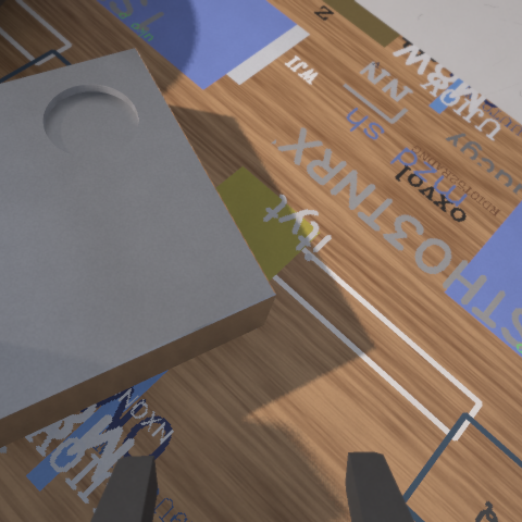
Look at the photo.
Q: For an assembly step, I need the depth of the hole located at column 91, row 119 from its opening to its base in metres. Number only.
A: 0.003
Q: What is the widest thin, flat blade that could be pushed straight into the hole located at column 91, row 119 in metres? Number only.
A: 0.029
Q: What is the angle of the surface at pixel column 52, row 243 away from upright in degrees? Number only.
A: 90
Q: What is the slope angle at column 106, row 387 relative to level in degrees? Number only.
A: 90
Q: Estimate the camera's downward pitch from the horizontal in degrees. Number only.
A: 63
